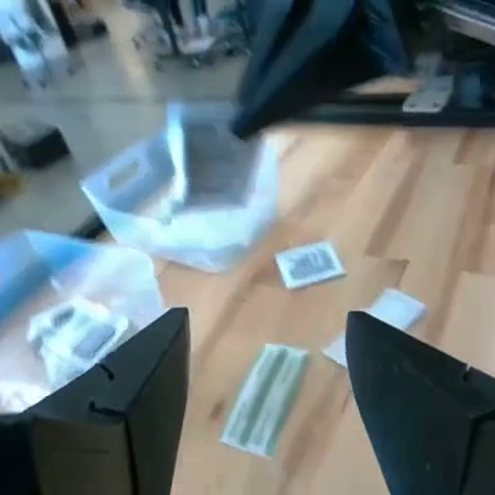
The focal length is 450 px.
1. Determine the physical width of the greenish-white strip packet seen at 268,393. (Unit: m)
0.040 m.
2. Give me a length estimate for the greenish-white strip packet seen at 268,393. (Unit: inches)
3.4 in.
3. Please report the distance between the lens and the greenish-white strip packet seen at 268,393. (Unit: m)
0.326 m.
